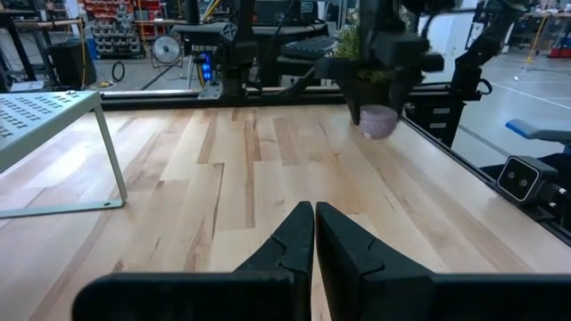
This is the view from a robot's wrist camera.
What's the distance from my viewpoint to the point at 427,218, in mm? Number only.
336
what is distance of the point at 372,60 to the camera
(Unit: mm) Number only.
418
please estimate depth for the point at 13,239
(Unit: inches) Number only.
12
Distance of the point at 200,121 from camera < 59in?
yes
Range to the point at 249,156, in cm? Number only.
47
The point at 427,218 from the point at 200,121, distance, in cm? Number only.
46
